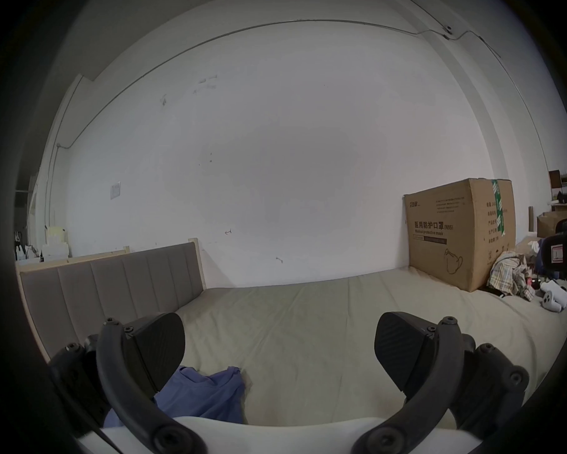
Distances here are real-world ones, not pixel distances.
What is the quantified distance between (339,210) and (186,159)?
39.83 inches

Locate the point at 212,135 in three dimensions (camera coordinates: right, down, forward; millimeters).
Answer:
(-474, -618, 1037)

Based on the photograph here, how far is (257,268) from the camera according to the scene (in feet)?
3.477

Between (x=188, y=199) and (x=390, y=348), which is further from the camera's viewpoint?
(x=188, y=199)

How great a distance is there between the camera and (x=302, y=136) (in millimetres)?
966

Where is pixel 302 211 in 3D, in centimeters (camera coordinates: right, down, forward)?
(10.7, -8.5, 99.7)

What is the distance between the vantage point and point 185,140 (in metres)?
1.006

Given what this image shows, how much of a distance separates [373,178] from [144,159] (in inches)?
59.07

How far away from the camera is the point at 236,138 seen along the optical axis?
1.028 meters

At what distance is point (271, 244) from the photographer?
1.037m

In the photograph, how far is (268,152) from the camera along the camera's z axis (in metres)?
1.005

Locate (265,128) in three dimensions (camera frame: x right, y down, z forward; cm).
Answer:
(-11.0, -60.9, 99.7)

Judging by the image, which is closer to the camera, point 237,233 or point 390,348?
point 390,348

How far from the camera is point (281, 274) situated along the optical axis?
1.042 m

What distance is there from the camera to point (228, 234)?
105.9 centimetres

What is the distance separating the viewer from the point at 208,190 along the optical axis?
1.041 metres

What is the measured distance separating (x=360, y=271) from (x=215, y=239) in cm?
89.5

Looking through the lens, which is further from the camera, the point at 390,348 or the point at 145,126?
the point at 145,126

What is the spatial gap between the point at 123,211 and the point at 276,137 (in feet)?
3.789

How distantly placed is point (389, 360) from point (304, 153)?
40.72 inches

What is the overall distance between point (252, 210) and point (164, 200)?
1.937 feet
